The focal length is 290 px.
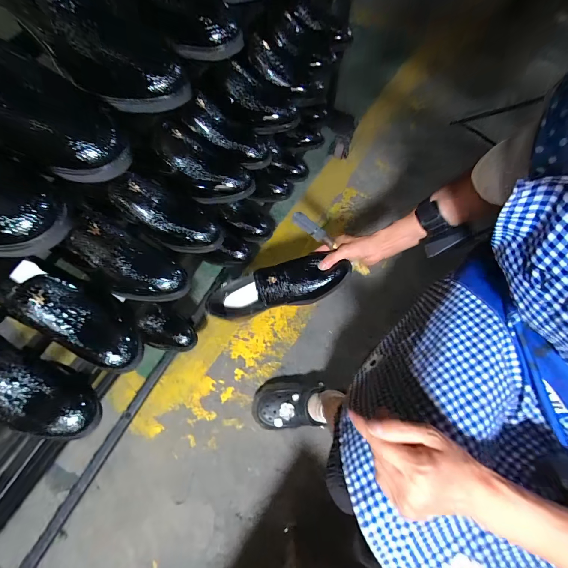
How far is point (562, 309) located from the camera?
229 millimetres

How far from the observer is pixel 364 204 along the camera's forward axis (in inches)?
39.65

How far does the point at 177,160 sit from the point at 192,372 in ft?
1.738

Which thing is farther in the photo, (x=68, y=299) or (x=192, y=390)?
(x=192, y=390)

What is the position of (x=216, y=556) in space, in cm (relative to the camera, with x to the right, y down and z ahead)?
(-14.7, 59.2, 62.4)

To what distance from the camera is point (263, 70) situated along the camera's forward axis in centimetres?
60.5

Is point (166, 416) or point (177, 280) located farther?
point (166, 416)

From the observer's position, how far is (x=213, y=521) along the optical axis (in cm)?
65.3

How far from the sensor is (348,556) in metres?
0.625

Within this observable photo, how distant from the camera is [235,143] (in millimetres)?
544

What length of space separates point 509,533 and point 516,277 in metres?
0.216

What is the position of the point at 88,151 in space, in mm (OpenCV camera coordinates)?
(-169, -114, 248)

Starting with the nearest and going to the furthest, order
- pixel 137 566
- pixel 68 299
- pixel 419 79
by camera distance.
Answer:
1. pixel 68 299
2. pixel 137 566
3. pixel 419 79

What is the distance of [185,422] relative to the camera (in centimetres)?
73.4

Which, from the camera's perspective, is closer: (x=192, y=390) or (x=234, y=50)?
(x=234, y=50)

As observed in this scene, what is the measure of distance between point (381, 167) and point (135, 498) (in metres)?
1.231

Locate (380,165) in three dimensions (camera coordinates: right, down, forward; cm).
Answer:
(35.6, -43.8, 106.2)

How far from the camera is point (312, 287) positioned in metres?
0.542

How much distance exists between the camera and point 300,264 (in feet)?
1.831

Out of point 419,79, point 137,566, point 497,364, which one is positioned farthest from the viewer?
point 419,79

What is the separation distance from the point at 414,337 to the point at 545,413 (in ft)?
0.516

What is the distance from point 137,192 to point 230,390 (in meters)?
0.530

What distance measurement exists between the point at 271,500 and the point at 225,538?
0.121 m
